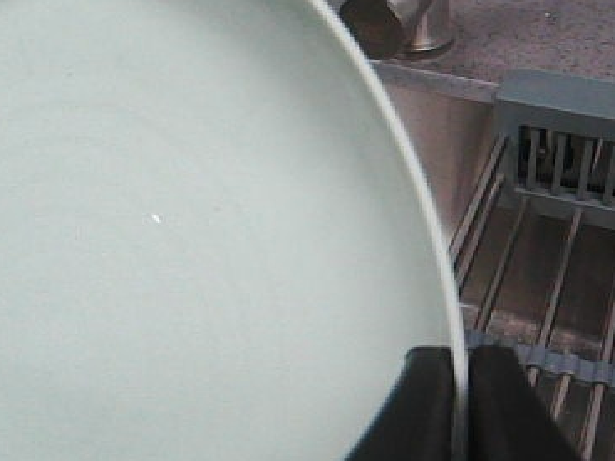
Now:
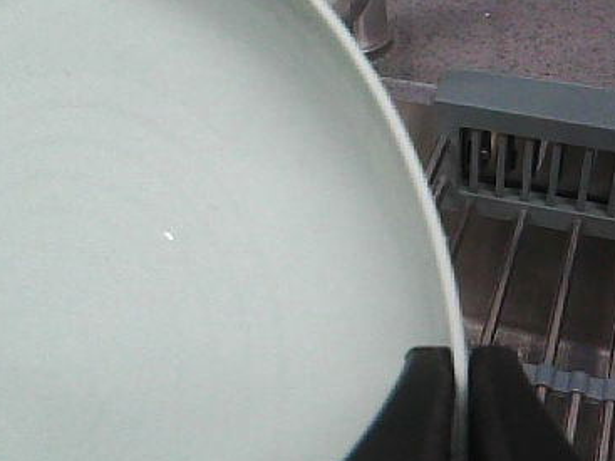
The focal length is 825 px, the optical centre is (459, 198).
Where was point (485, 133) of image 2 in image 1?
[542, 131]
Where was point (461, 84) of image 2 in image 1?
[522, 82]
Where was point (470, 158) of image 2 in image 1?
[527, 156]
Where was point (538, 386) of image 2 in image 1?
[596, 383]
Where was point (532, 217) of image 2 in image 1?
[587, 216]
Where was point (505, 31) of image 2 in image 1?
[565, 31]
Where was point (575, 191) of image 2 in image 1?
out of view
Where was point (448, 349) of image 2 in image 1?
on the gripper
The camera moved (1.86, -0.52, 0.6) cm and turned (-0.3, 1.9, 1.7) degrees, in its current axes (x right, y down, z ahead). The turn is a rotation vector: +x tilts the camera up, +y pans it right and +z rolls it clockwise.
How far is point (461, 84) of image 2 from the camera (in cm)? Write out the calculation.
Same point in image 1: (522, 82)
Lens distortion: small
Without the rotation = (522, 82) rotated by (0.3, -1.9, -1.7) degrees = (491, 76)
Shift in x = 491 − 461 = 30 px
Pixels from centre = 491 − 459 = 32 px
Depth = (focal length × move right − pixels from centre × move ahead) ÷ shift = (825 × 1.86 − 32 × 0.6) ÷ 30 = (1534.5 − 19.2) ÷ 30 = 1515.3 ÷ 30 = 50.5 cm
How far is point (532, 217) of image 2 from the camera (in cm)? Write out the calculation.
Same point in image 1: (587, 216)
Lens distortion: small
Without the rotation = (587, 216) rotated by (0.3, -1.9, -1.7) degrees = (560, 208)
Shift in x = 560 − 532 = 28 px
Pixels from centre = 560 − 459 = 101 px
Depth = (focal length × move right − pixels from centre × move ahead) ÷ shift = (825 × 1.86 − 101 × 0.6) ÷ 28 = (1534.5 − 60.6) ÷ 28 = 1473.9 ÷ 28 = 52.6 cm
